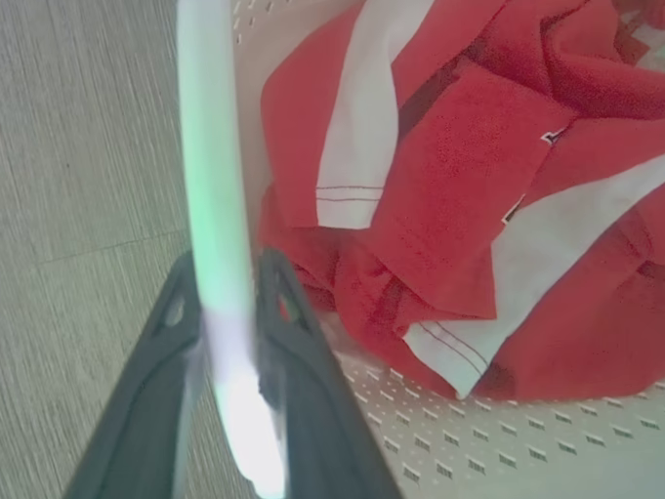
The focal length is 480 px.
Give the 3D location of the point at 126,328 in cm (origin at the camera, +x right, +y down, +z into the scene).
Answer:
(-10.3, 4.0, 23.2)

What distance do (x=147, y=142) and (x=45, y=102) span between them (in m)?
0.05

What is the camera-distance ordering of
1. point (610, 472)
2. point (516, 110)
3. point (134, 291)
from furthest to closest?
1. point (134, 291)
2. point (610, 472)
3. point (516, 110)

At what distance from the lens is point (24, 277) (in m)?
0.21

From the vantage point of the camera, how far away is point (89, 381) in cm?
23.1

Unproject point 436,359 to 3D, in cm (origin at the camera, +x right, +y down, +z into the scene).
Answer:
(3.6, 3.9, 18.7)

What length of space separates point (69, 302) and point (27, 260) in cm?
2.9

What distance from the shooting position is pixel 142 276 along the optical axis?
9.02 inches

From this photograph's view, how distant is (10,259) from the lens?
0.21m

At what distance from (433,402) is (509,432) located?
0.03 metres

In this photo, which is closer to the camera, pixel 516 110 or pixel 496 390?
pixel 516 110

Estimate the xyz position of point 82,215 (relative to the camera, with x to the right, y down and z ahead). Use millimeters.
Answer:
(-120, -16, 215)

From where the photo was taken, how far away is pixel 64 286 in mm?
219

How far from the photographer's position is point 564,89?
17.7 centimetres

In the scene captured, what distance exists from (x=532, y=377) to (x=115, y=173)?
19.9 centimetres

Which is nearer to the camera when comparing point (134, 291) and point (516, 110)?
point (516, 110)

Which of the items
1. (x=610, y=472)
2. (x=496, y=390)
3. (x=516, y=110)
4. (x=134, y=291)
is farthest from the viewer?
(x=134, y=291)

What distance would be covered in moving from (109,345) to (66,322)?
24mm

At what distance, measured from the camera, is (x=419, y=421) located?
196 mm

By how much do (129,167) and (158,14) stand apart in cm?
7.5

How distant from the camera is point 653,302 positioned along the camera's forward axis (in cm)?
21.6

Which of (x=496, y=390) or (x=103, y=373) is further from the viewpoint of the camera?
(x=103, y=373)

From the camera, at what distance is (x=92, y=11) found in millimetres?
200
